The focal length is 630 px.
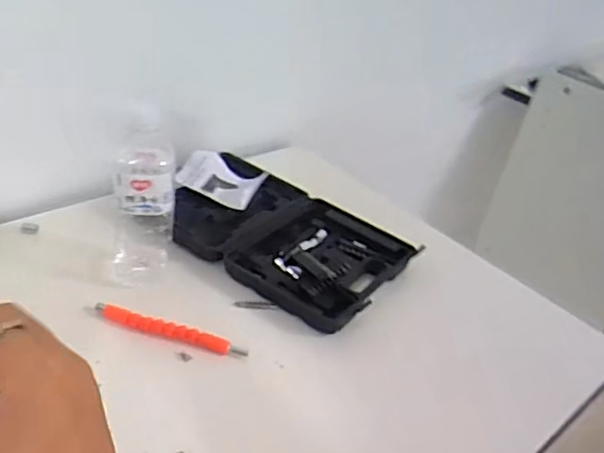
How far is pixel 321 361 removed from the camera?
2.194ft

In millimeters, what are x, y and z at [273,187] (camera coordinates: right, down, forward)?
(-40, -55, 881)

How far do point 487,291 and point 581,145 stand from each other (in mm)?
736

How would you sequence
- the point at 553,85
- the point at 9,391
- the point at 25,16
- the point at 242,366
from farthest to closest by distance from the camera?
the point at 553,85
the point at 25,16
the point at 242,366
the point at 9,391

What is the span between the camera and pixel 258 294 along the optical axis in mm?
718

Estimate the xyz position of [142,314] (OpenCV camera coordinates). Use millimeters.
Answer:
(-171, 94, 664)

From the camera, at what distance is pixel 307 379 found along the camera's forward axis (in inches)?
25.56

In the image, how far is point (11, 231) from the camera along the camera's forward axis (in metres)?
0.742

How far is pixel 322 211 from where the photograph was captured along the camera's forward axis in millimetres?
846

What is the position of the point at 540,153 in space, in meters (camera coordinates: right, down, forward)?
(0.564, -0.173, 1.513)

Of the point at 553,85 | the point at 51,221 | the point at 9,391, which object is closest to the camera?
the point at 9,391

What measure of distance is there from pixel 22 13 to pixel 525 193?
1249mm

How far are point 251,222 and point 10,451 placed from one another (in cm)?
55.5

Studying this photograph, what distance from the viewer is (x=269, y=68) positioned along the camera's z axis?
103.1 cm

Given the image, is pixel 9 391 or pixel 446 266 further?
pixel 446 266

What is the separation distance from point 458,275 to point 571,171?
791 millimetres

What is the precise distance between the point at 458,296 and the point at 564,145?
0.785 metres

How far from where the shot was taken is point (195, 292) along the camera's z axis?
70.0 cm

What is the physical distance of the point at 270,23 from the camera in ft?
3.333

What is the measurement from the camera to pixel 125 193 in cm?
63.0

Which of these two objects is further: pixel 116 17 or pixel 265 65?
pixel 265 65

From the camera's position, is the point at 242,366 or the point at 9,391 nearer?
the point at 9,391

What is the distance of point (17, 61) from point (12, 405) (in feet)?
2.441
